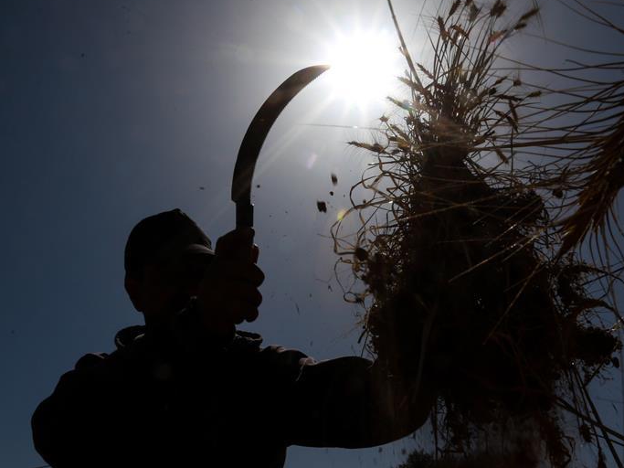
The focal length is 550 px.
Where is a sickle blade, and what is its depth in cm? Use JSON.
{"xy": [259, 136], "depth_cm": 100.2}
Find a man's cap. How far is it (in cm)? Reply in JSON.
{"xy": [163, 239], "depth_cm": 117.7}
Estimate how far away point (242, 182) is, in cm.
96.5
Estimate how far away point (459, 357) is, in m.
0.716
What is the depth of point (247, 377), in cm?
94.4
